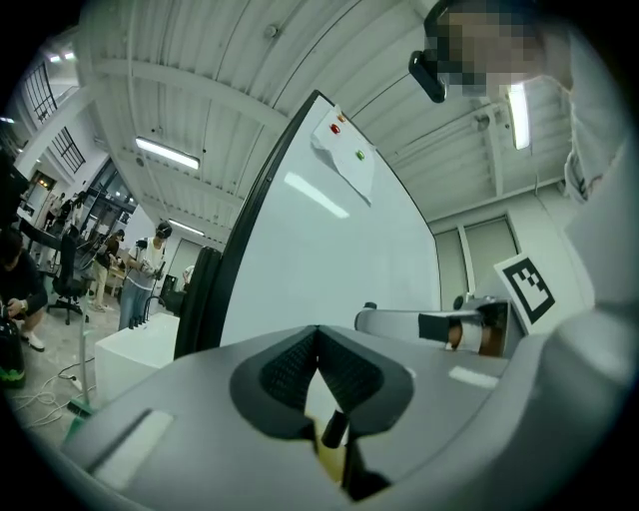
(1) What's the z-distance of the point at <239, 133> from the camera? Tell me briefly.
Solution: The estimated depth of the point at <239, 133> from the camera is 137.9 cm.
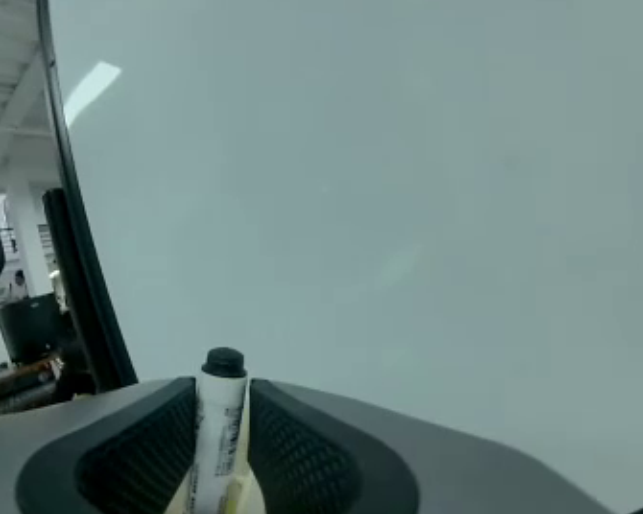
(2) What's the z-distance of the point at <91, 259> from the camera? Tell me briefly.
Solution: The estimated depth of the point at <91, 259> from the camera is 15.4 cm.
